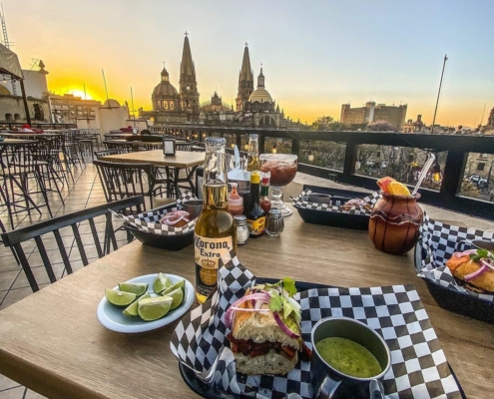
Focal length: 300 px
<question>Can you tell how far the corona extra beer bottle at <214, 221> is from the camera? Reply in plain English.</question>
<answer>The corona extra beer bottle at <214, 221> is at a depth of 45.7 centimeters.</answer>
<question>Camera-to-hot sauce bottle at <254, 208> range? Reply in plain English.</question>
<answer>Relative to the camera, the hot sauce bottle at <254, 208> sits at a depth of 67.0 centimeters.</answer>
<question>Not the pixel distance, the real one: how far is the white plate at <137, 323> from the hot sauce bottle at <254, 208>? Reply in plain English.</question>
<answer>The straight-line distance between the white plate at <137, 323> and the hot sauce bottle at <254, 208> is 34.4 centimeters.</answer>
